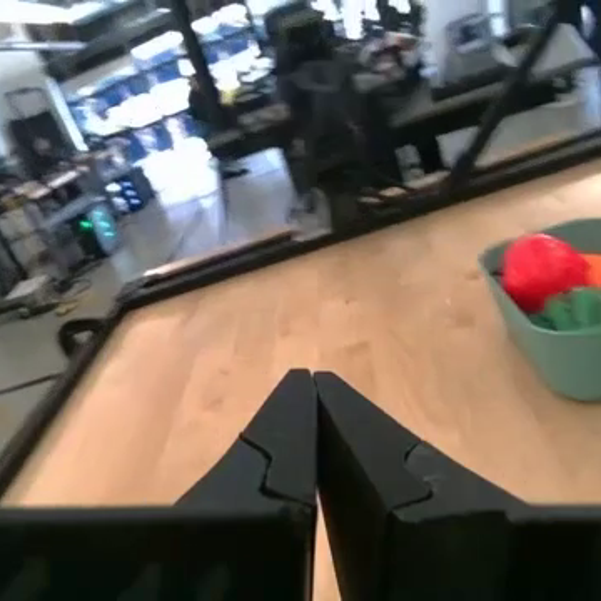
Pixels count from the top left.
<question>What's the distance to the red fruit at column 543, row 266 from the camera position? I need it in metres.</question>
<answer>about 0.372 m</answer>
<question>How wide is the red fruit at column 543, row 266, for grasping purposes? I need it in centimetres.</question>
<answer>about 5.2 cm</answer>
